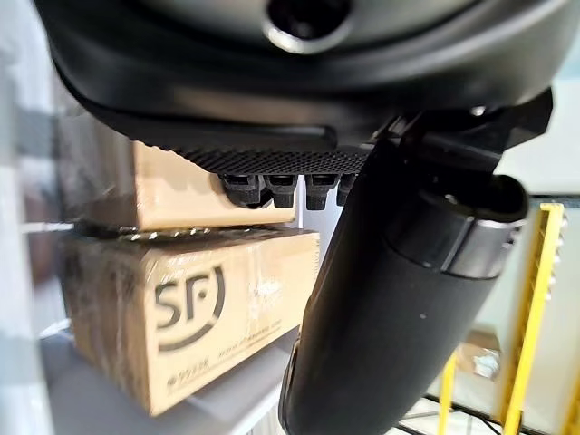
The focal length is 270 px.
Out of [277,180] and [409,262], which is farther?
[277,180]

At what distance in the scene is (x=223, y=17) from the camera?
3.7cm

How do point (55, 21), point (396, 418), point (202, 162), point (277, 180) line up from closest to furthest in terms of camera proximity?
point (55, 21)
point (396, 418)
point (202, 162)
point (277, 180)

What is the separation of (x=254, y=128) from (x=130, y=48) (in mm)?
22

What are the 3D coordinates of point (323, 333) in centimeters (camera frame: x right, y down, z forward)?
(0.4, 2.2, 5.7)

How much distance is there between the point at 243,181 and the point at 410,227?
0.110 metres

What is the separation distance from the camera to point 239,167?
9.6 centimetres

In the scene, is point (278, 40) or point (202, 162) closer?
point (278, 40)

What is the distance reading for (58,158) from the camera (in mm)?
219

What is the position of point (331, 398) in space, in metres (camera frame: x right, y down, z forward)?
(0.007, 0.038, 0.061)

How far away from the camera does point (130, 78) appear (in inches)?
1.75

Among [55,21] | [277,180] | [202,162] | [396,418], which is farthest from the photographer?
[277,180]

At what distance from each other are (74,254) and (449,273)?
26.5 centimetres

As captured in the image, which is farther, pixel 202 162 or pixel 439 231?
pixel 202 162

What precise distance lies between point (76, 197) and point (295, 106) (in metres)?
0.244

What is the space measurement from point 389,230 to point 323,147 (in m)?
0.026

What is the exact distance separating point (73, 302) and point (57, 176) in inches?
4.03

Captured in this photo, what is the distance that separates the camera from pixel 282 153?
80 millimetres

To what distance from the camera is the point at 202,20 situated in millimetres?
37

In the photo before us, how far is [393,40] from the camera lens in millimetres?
39

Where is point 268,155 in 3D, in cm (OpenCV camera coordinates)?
(-1.0, -2.1, 8.2)

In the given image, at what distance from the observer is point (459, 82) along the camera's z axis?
43 mm

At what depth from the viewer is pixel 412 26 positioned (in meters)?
0.037
